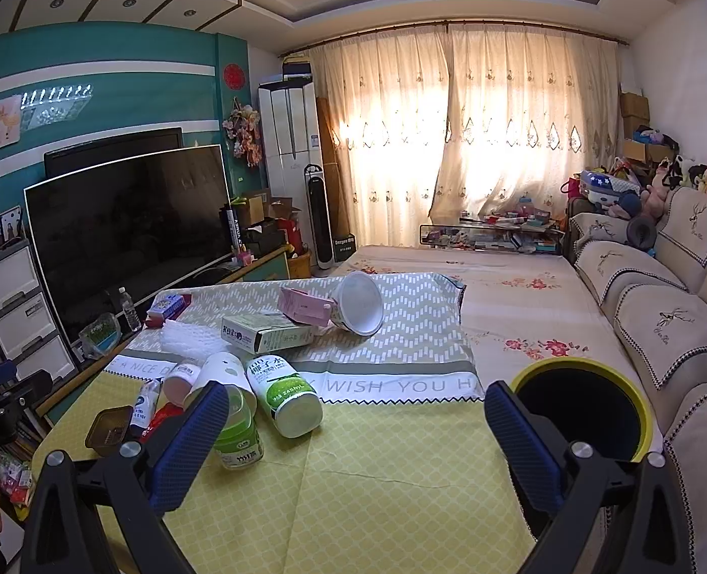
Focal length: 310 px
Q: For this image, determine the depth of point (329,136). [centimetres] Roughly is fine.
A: It's roughly 273 cm from the lens.
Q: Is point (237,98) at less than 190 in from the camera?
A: yes
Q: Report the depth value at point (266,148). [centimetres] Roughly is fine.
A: Around 244 cm.
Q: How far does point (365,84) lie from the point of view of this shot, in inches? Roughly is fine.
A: Point (365,84) sits about 97 in away.
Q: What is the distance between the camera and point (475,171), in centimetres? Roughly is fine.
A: The camera is 250 cm from point (475,171).
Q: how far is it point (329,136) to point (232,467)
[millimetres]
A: 2975 mm or so.
